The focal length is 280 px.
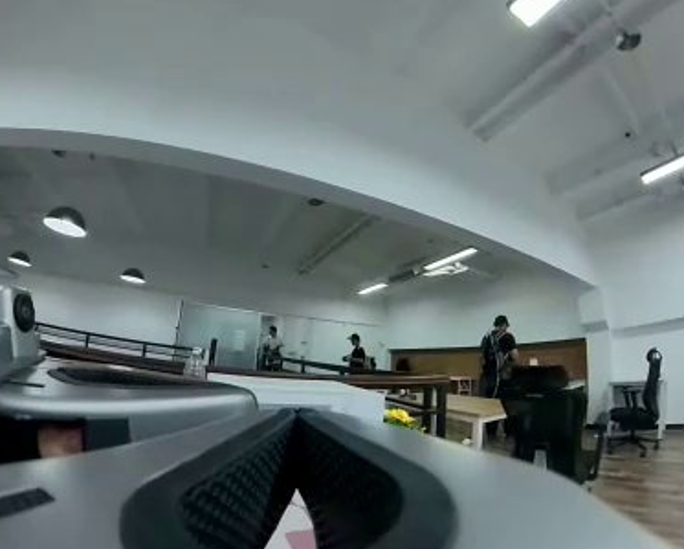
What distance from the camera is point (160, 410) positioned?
8.0cm

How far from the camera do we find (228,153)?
1446 mm

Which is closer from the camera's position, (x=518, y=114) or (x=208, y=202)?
(x=518, y=114)

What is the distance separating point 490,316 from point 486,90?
3.878m

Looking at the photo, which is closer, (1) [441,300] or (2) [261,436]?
(2) [261,436]

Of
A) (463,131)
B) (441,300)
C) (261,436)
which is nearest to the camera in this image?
(261,436)

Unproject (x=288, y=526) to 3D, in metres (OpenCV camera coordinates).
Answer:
(-0.089, 0.498, 0.428)

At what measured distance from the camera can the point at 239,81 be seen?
62.27 inches

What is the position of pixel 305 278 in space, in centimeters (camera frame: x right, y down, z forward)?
(-74.6, 7.4, 561.6)

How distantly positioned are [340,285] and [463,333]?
2.646m

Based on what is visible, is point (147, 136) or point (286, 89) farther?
point (286, 89)

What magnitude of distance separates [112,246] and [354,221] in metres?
4.479

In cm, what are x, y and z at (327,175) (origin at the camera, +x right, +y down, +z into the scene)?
(-8.5, -63.3, 171.2)

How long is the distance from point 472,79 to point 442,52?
418 millimetres

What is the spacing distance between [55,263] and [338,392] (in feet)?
19.573

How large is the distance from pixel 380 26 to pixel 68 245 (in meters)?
5.921

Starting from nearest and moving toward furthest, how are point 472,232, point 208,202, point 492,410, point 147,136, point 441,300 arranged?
1. point 147,136
2. point 492,410
3. point 472,232
4. point 208,202
5. point 441,300

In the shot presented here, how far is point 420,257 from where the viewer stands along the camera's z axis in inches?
214.58

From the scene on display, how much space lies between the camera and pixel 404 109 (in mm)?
2246

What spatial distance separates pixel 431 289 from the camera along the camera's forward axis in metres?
5.876

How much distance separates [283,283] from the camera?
17.719 feet

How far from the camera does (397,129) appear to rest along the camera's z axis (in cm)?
214.4

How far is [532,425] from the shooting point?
4.456 feet
